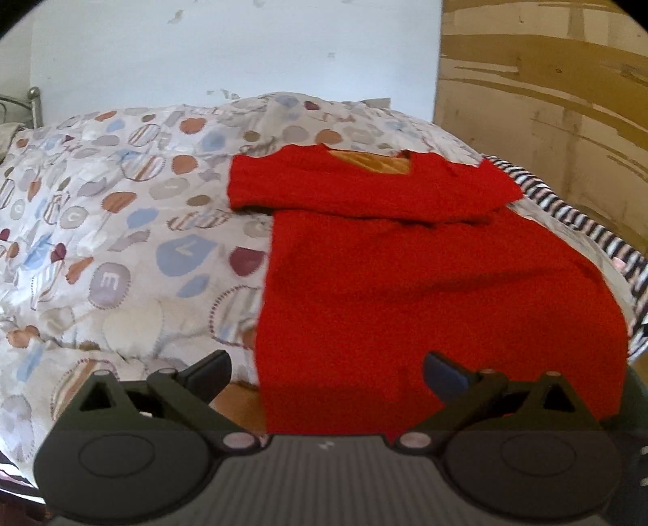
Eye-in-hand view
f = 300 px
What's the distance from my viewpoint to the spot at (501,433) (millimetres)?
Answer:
roughly 54 millimetres
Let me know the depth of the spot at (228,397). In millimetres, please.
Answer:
roughly 183 millimetres
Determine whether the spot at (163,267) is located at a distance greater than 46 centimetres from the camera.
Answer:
no
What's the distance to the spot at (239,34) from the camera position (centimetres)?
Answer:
roughly 101.5 centimetres
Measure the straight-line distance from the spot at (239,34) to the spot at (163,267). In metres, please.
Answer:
roughly 1.391 metres
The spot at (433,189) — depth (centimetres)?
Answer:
roughly 40.5 centimetres
